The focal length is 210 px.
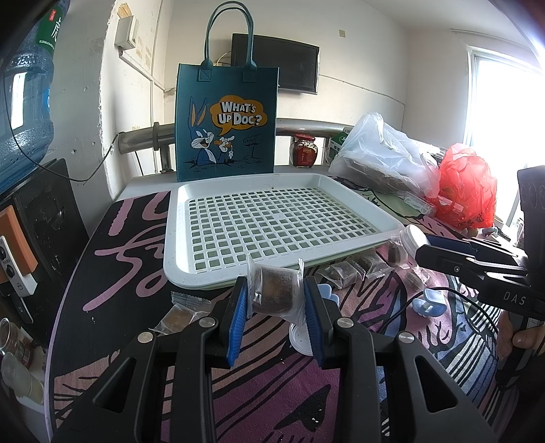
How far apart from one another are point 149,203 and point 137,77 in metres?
0.583

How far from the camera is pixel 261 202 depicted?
357 mm

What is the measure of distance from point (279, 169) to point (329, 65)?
1.664 m

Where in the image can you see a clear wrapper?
(274, 290)

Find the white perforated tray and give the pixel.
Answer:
(177,239)

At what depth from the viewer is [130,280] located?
0.192m

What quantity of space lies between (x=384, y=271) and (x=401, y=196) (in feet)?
1.074

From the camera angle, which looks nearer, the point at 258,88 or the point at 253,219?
the point at 253,219

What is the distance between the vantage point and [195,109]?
1.345 feet

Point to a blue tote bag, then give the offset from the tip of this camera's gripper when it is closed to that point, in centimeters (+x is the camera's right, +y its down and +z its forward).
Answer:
(225, 119), offset (-11.9, -30.2, 32.5)

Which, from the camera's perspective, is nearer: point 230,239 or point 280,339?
point 280,339

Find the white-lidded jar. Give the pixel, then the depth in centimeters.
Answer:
(410, 238), 15.0 centimeters

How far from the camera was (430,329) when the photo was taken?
6.18 inches

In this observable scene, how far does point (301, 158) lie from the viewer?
614 millimetres

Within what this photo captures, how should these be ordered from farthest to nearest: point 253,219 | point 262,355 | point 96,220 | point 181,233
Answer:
point 96,220
point 253,219
point 181,233
point 262,355

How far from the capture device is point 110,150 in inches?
14.46

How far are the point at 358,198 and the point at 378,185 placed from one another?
6.93 inches

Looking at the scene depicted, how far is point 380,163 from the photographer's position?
496mm

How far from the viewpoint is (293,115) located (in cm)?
161.8

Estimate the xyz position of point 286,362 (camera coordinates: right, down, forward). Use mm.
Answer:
(10, 105, 141)

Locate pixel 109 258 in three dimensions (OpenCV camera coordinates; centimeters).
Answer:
(-22.0, 3.9, 21.5)
